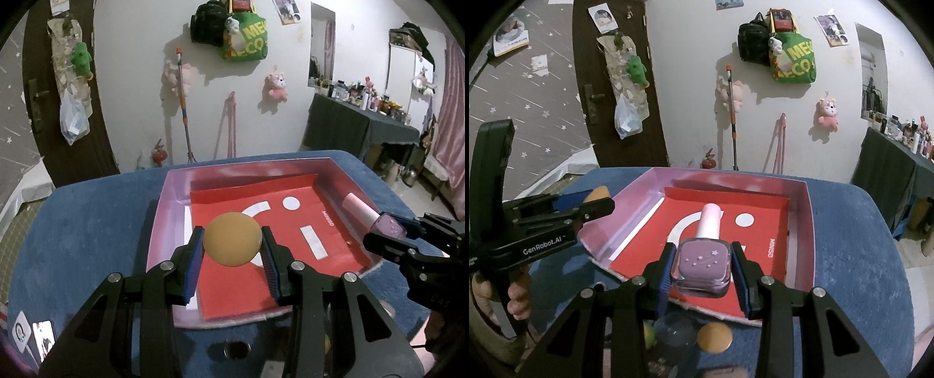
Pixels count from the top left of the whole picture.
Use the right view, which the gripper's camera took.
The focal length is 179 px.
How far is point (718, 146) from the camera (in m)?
1.519
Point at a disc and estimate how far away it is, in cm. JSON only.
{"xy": [598, 193], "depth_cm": 17.4}
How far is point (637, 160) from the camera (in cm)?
130.1
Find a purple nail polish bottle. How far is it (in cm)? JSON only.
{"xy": [702, 266], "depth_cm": 9.8}
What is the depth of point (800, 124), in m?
1.141
